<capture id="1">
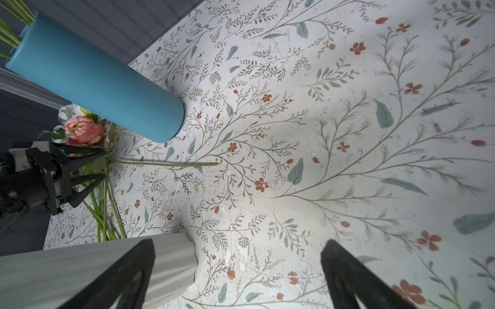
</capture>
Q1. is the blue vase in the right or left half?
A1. left

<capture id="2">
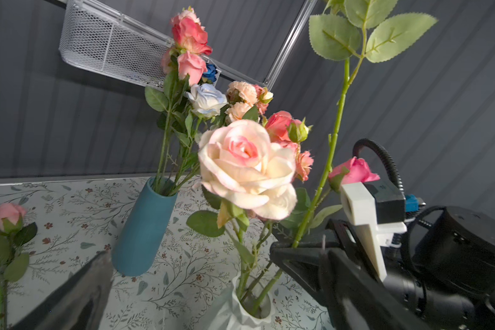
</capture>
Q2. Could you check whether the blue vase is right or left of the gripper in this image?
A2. left

